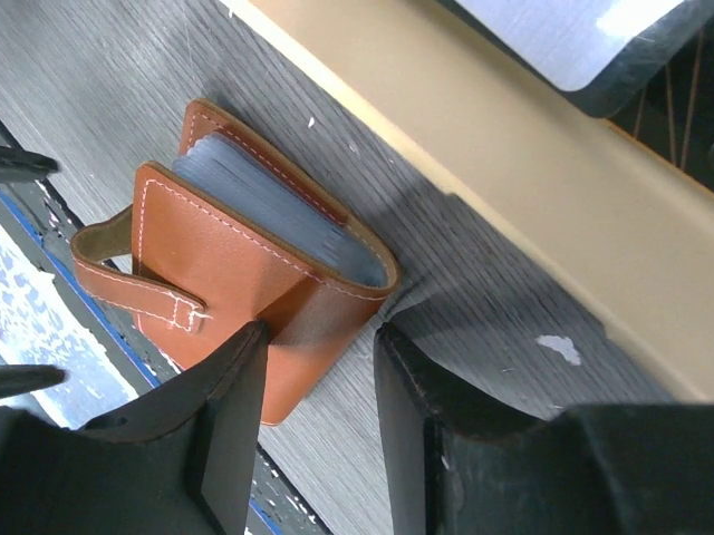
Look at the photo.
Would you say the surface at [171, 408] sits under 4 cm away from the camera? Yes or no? No.
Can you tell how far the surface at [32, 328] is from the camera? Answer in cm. ~44.1 cm.
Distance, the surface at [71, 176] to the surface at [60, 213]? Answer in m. ~0.043 m.
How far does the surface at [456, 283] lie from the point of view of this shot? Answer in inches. ~4.9 in.
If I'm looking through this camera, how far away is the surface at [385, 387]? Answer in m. ~0.117 m.
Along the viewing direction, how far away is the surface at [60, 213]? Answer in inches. ~10.1 in.
